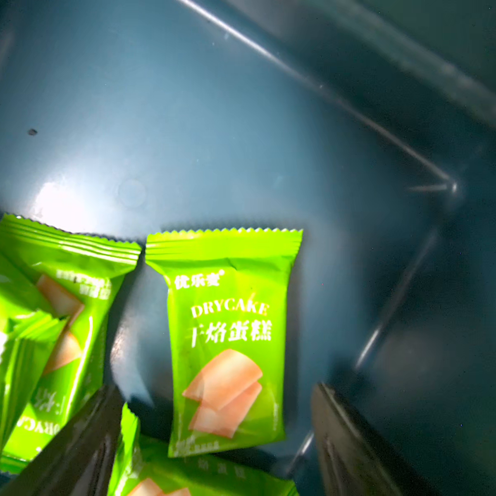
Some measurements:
If the jaws kept going straight ahead, would they pass within 0.03 m of the bright green cookie packet at (x=78, y=267)?
Answer:
no
